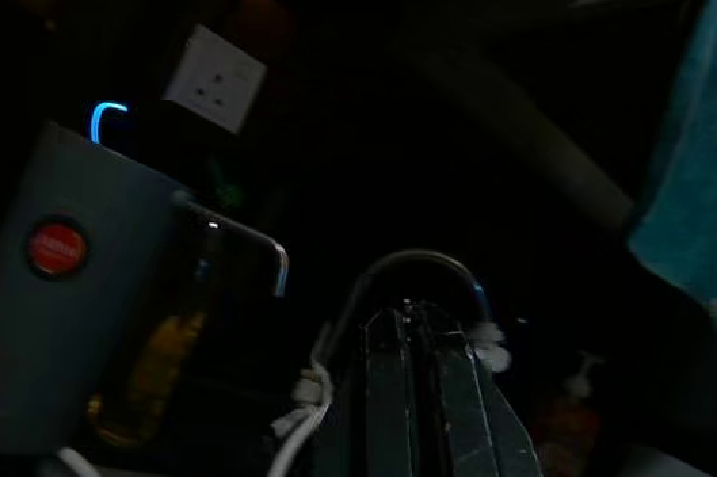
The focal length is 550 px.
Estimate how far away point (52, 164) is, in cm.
40.7
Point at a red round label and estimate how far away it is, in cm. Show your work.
Pixel: (56, 245)
Edge pixels: (57, 222), (57, 274)
Apparent size = 274 - 222 = 52 px
Real size ~ 3.8 cm
Depth = focal length * real size / apparent size = 550 * 3.8 / 52 = 40.2 cm
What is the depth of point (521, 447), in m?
0.074
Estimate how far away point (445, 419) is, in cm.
7.4
